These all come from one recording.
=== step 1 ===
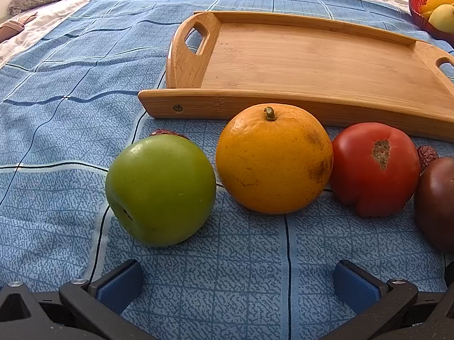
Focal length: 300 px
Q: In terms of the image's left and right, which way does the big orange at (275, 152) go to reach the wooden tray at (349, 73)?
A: right
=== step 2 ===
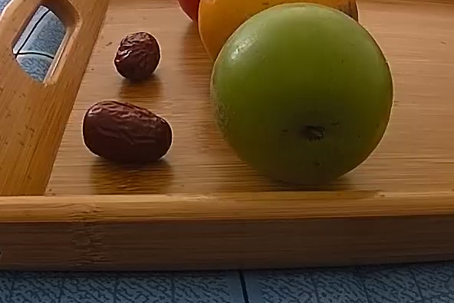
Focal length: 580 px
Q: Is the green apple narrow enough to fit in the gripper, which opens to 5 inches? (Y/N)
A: Y
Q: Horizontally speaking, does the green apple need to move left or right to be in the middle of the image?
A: left
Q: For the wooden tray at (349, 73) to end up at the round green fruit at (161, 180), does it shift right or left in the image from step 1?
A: left
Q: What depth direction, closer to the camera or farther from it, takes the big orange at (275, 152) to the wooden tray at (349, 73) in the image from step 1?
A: farther
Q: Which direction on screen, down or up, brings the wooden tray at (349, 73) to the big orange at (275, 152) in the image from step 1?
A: down
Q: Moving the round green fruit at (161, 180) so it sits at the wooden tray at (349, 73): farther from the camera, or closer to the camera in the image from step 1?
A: farther
